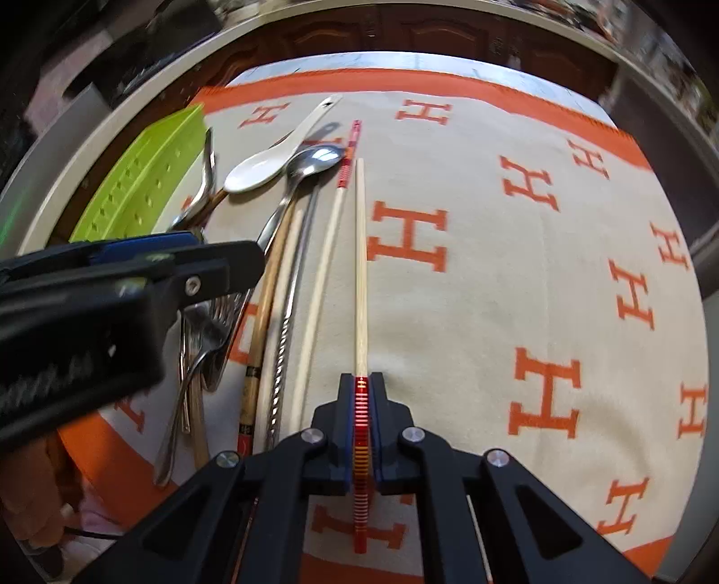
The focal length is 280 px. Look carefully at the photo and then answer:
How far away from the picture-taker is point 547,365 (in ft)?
0.392

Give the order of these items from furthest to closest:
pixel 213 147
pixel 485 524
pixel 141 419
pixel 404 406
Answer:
pixel 213 147 > pixel 141 419 > pixel 404 406 > pixel 485 524

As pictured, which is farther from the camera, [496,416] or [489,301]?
[489,301]

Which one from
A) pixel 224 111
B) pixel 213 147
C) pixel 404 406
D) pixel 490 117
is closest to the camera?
pixel 404 406

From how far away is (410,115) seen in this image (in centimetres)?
20.3

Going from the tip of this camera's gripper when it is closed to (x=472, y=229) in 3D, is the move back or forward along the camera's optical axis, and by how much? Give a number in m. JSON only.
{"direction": "forward", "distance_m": 0.023}

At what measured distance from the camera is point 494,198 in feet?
0.522

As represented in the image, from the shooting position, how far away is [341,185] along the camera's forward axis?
0.574 feet

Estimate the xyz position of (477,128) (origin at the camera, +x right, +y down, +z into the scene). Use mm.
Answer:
(103, -160, 189)

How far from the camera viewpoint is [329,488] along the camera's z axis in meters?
0.065

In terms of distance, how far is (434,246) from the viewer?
151mm

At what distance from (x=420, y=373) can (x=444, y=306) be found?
0.123ft

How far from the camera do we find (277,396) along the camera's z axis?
0.428 feet

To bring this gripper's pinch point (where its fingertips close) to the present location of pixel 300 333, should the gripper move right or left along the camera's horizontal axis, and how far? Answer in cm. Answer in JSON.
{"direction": "left", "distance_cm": 3.3}

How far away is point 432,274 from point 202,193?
0.197 m

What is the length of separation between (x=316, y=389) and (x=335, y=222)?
0.328 ft

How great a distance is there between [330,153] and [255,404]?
178mm

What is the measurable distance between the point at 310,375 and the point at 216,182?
0.630 ft

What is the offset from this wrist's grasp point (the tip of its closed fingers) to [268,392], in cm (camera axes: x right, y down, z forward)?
(-4.9, 0.6, 0.4)

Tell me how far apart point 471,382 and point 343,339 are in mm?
68

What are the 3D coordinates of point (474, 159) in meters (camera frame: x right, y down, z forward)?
(0.087, -0.115, 0.174)

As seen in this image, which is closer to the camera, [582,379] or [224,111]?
[582,379]

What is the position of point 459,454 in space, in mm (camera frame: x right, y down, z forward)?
(30, 45, 72)

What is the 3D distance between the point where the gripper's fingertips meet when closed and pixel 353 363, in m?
0.012

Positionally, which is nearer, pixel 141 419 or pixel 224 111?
pixel 141 419

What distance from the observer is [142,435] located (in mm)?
130

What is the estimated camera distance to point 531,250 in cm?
14.3
